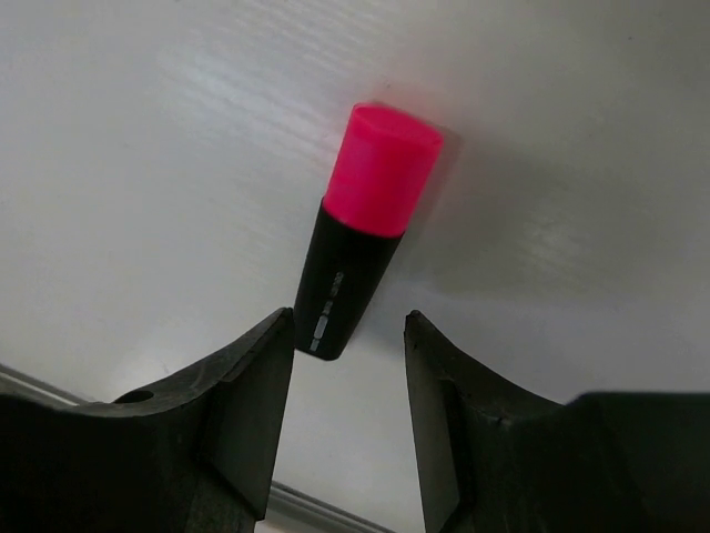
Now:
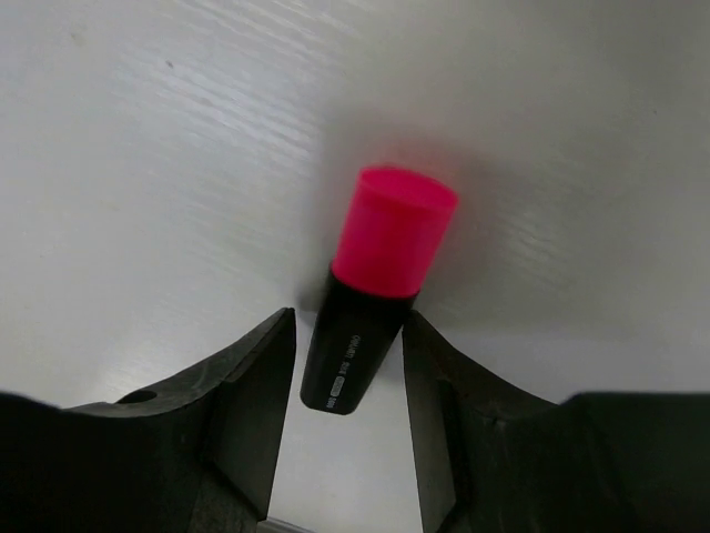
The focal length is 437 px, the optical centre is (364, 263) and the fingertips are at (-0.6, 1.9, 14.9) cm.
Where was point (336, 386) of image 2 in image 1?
[319, 327]
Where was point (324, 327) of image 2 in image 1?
[313, 264]
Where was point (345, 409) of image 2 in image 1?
[330, 354]
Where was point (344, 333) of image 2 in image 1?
[330, 271]
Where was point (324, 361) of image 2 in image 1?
[311, 301]
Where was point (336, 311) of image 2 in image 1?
[325, 248]
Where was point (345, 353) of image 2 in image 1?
[329, 292]
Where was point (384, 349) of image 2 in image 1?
[370, 291]
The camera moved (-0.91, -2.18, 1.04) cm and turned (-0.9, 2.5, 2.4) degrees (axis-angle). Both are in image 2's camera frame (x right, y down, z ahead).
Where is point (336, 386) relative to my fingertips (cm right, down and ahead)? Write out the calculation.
Same point in image 1: (319, 327)
Lens distortion: small
Corrected for the turn = (319, 327) rotated by (0.9, -2.5, -2.4) degrees = (302, 323)
Disparity in y = 323 − 386 = -63 px
Pixels from centre = 323 − 263 = 60 px
Depth = (focal length × move down − pixels from centre × move ahead) ÷ disparity = (437 × (-2.18) − 60 × 1.04) ÷ (-63) = (-952.66 − 62.4) ÷ (-63) = -1015.06 ÷ (-63) = 16.1 cm
Right of the camera = (x − centre x) × depth ÷ focal length = (336 − 364) × 16.1 ÷ 437 = -1.0 cm
Down from the camera = (y − centre y) × depth ÷ focal length = (386 − 263) × 16.1 ÷ 437 = 4.5 cm
From the fingertips = (right, down, depth) − fingertips = (-1.0, 4.5, 16.1) − (-0.6, 1.9, 14.9) = (-0.4, 2.6, 1.2) cm
Between the fingers? no
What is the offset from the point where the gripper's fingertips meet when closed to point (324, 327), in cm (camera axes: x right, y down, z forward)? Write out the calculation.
Same point in image 1: (313, 264)
Lens distortion: small
Corrected for the turn = (313, 264) rotated by (0.9, -2.5, -2.4) degrees = (294, 260)
Disparity in y = 260 − 327 = -67 px
Pixels from centre = 260 − 263 = -3 px
Depth = (focal length × move down − pixels from centre × move ahead) ÷ disparity = (437 × (-2.18) − (-3) × 1.04) ÷ (-67) = (-952.66 − (-3.12)) ÷ (-67) = -949.54 ÷ (-67) = 14.2 cm
Right of the camera = (x − centre x) × depth ÷ focal length = (324 − 364) × 14.2 ÷ 437 = -1.3 cm
Down from the camera = (y − centre y) × depth ÷ focal length = (327 − 263) × 14.2 ÷ 437 = 2.1 cm
From the fingertips = (right, down, depth) − fingertips = (-1.3, 2.1, 14.2) − (-0.6, 1.9, 14.9) = (-0.7, 0.2, -0.7) cm
Between the fingers? yes
